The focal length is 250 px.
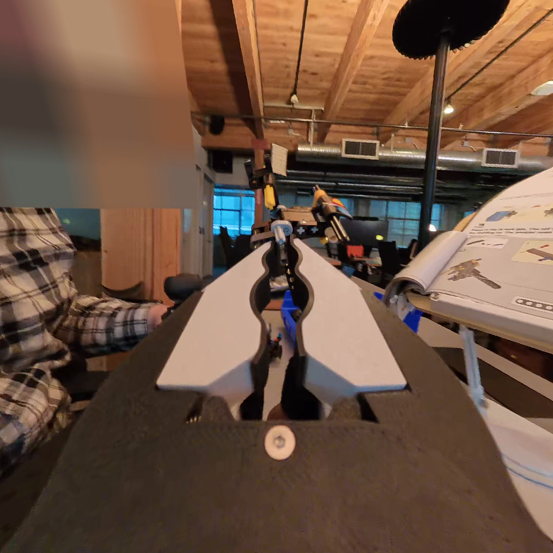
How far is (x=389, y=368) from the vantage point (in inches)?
2.68

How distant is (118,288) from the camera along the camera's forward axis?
79.8cm

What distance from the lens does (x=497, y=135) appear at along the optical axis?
4.693 m

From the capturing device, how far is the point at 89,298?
503mm

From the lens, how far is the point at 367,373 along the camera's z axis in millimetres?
67

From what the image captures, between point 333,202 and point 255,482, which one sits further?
point 333,202

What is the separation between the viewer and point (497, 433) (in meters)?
0.330

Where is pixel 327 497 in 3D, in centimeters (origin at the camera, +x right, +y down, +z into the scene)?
(0.9, 3.7, 4.4)

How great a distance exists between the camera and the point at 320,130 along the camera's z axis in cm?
471.3

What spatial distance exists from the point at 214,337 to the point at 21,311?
0.359m

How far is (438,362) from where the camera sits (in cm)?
6.9

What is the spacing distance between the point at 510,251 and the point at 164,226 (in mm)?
825

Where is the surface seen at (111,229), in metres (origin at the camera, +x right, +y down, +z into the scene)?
(-0.488, -0.142, 0.764)

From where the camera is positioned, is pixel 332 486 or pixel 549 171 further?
pixel 549 171

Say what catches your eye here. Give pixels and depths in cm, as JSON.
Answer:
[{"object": "small black lego assembly", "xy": [294, 219], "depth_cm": 13.8}, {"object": "open instruction booklet", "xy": [511, 258], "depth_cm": 32.0}]

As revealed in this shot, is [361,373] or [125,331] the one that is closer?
[361,373]

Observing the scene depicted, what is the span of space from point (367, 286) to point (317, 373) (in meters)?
1.338

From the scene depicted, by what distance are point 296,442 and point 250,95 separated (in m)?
4.257
